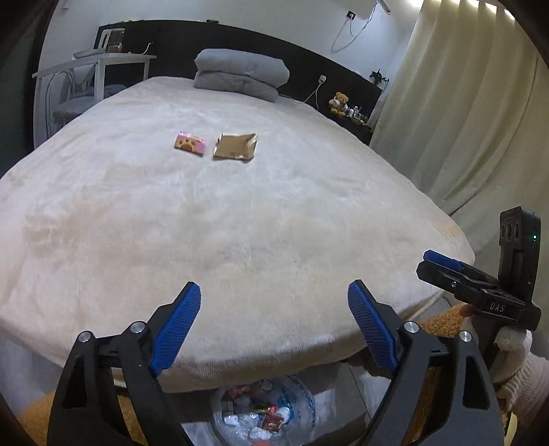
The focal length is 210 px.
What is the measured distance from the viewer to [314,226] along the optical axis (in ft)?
1.014

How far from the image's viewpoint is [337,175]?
50.4 cm

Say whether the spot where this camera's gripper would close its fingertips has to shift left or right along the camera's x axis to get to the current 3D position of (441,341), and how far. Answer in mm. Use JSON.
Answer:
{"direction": "right", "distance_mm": 67}

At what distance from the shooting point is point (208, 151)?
388 mm

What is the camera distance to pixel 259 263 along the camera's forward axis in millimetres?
240

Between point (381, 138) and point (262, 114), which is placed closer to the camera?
point (262, 114)

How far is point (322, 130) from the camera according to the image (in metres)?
0.921

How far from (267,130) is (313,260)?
1.580 ft

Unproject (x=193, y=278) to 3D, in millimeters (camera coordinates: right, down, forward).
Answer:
(-83, 50, 198)

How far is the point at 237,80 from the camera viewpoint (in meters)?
1.181

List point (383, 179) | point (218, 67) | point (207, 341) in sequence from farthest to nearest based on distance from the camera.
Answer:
point (218, 67) → point (383, 179) → point (207, 341)

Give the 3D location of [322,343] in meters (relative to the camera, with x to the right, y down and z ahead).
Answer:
(0.056, 0.137, 0.223)

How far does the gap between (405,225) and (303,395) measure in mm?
487

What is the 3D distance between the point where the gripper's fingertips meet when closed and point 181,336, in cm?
6.7

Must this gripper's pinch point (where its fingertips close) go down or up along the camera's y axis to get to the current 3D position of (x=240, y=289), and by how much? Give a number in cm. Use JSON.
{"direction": "down", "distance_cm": 2.8}

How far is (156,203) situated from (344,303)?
0.268 metres

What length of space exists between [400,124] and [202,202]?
2.042 meters

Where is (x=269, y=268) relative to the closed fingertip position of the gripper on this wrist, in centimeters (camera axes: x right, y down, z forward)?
(-0.7, 1.0, 11.2)

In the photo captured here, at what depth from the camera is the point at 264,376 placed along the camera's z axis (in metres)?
0.240

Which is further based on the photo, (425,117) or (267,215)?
(425,117)

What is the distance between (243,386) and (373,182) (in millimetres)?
700

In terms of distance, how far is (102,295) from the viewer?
0.467 ft

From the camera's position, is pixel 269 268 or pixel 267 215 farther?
pixel 267 215

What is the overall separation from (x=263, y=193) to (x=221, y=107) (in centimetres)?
62.5

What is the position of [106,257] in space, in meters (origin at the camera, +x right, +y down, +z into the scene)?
(-0.171, 0.028, 0.162)

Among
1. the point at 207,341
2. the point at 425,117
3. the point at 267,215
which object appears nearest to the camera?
the point at 207,341

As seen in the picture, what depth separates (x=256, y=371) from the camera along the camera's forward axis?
20.7 centimetres
